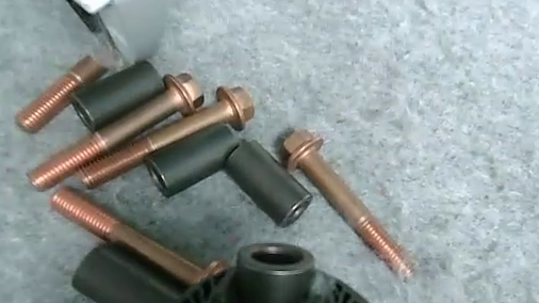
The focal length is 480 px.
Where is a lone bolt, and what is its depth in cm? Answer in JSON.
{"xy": [344, 196], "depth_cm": 18.9}
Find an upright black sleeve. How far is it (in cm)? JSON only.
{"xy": [270, 255], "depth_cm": 12.8}
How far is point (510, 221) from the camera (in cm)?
20.8
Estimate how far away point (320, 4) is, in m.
0.255
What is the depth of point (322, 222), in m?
0.190
